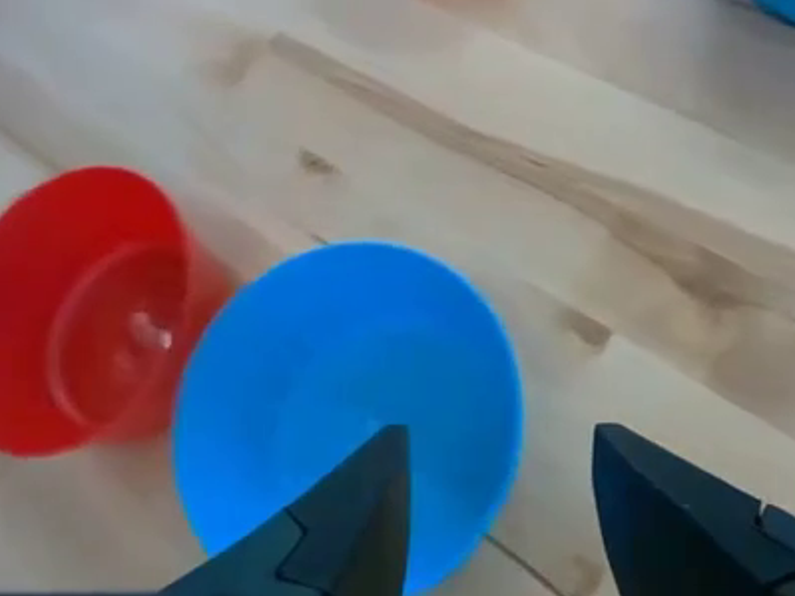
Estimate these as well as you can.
**Question for the scene: gripper goes 0.3 metres ahead in its facing direction — is the blue bowl located at <353, 345> still beyond it?**
Nope.

**Does the red bowl located at <92, 290> sit on the left-hand side of the gripper in this picture?**
Yep.

**Lateral shift needed to align the end effector with the blue bowl located at <353, 345>? Round it.**
Left: 0.05 metres.

**please estimate depth for the red bowl located at <92, 290>
Round it.**
0.30 metres.

